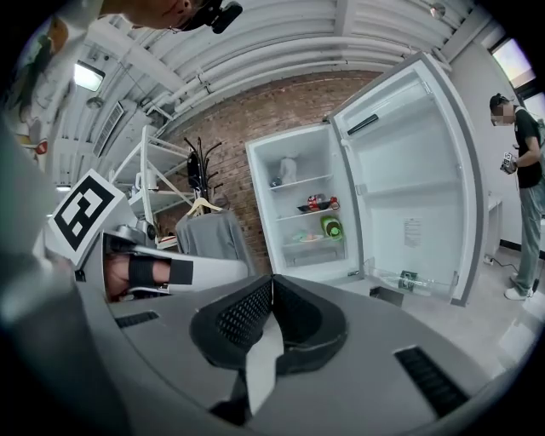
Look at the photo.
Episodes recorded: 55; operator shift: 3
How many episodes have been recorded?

55 episodes have been recorded.

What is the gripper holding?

Nothing that can be seen

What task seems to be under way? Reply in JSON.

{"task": "reaching toward an open fridge, perhaps to take out or put in an item"}

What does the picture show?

A fisheye view from a gripper shows an open white fridge with a few items inside, in a room with a brick wall, a white shelf and a person standing at the right.

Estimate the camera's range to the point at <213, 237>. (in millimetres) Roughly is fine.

803

